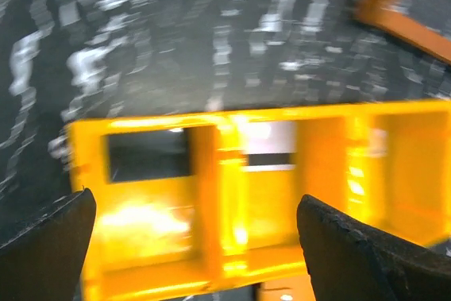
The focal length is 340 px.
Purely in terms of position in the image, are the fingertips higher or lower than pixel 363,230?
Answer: higher
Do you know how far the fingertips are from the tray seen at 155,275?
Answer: 20.8 cm
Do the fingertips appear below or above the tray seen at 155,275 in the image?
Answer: above
